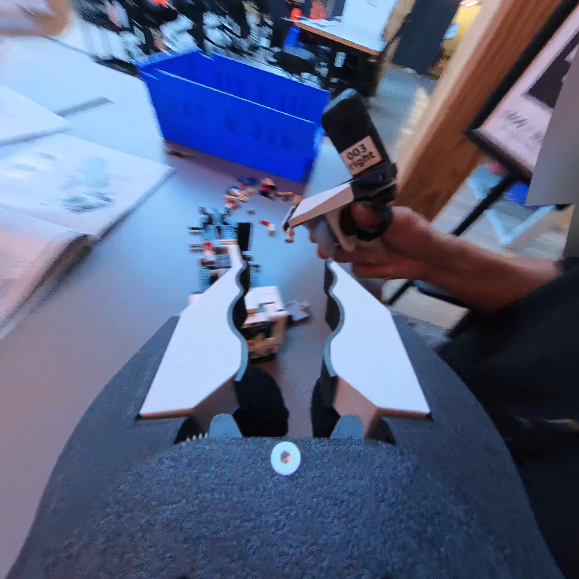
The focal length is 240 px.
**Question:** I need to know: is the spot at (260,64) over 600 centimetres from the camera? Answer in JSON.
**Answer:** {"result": false}

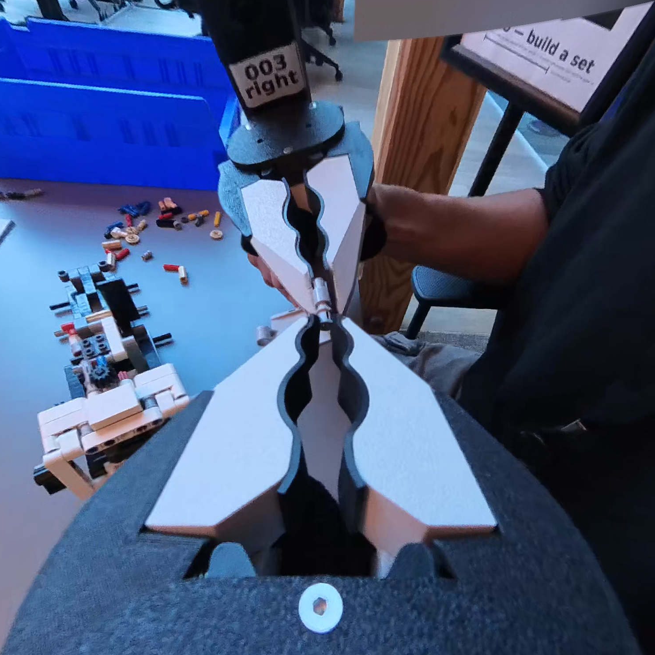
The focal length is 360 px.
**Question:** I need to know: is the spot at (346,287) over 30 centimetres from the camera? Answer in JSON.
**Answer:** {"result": false}

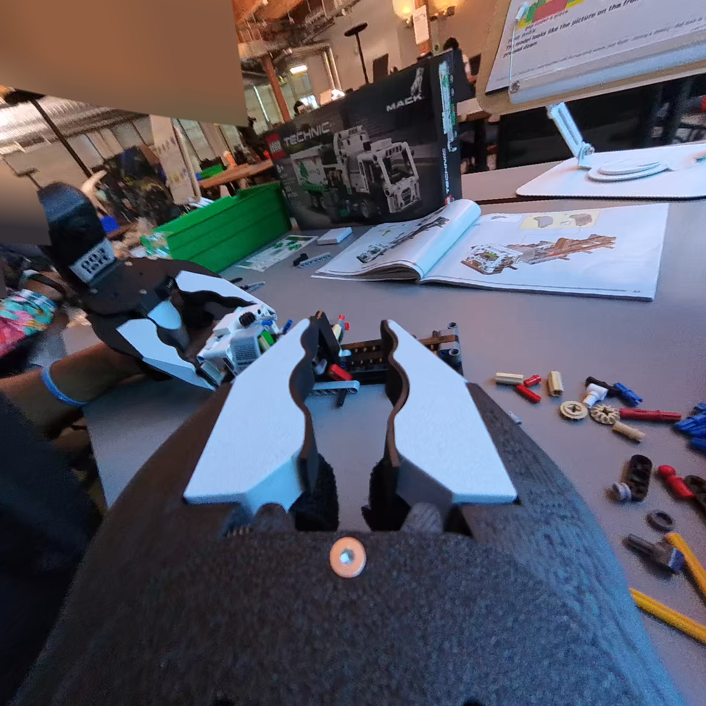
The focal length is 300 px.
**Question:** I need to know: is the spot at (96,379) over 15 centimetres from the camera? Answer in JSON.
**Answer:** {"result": true}

